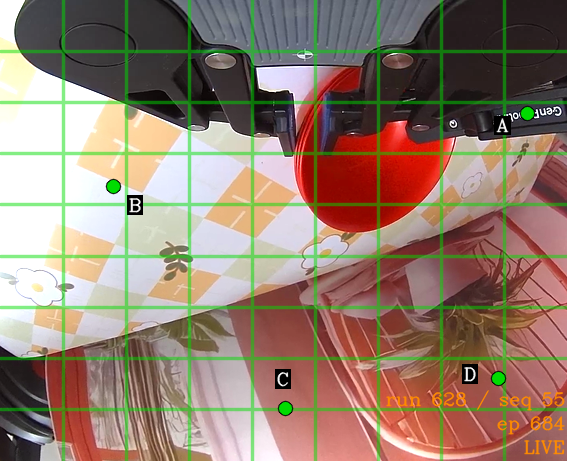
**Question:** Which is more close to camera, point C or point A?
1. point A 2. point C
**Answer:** 1.

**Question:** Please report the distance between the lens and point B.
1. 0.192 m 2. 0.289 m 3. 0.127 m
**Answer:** 1.

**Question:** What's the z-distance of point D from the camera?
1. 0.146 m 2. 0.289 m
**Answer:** 2.

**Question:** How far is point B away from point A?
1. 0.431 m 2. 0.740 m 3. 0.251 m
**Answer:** 3.

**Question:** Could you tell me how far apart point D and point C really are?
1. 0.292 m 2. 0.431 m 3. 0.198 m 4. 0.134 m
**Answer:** 1.

